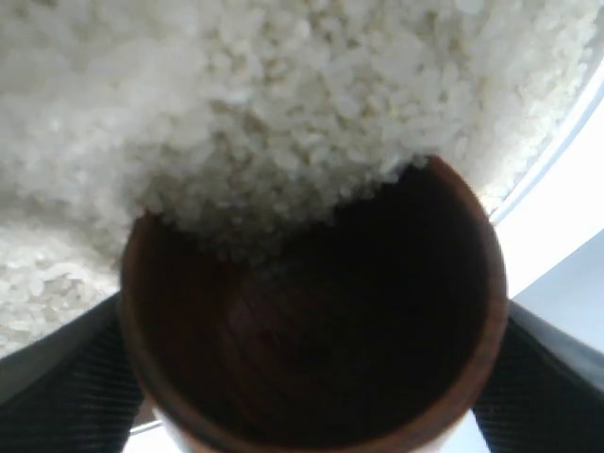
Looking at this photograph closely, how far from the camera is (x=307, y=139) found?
0.089 meters

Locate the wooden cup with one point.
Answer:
(311, 330)

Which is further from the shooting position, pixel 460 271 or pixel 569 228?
pixel 569 228

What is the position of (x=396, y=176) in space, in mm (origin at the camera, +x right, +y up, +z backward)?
(22, 7, -106)

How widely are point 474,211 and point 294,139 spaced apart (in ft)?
0.127

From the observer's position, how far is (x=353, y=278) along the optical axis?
126mm

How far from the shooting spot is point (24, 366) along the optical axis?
0.076 metres

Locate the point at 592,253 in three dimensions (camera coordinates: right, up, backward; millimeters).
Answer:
(267, -41, -430)

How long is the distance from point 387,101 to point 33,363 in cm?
7.6

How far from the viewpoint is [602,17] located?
0.350 ft

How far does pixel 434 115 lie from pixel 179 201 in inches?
2.13

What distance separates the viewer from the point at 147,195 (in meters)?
0.087

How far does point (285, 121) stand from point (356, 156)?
0.021m

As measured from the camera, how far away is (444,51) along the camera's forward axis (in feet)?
0.271

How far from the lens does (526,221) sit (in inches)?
9.91

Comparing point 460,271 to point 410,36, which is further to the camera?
point 460,271

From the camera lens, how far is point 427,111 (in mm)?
94

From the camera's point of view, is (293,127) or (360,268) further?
(360,268)
